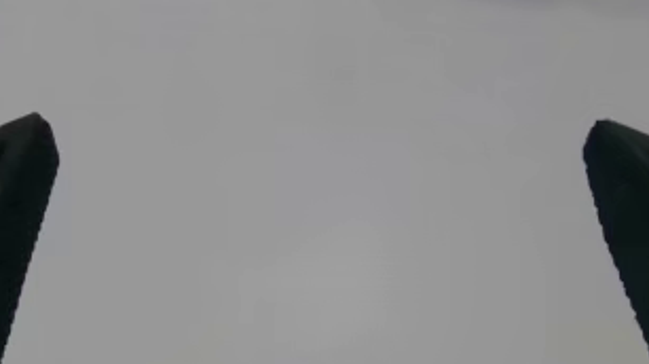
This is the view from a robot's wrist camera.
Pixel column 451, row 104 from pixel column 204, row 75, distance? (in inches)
5.2 inches
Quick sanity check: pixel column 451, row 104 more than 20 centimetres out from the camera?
Yep
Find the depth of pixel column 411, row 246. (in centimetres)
29.5 centimetres
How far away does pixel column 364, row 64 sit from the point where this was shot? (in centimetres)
38.8 centimetres
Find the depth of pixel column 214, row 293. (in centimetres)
26.2 centimetres
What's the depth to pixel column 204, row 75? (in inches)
14.2 inches
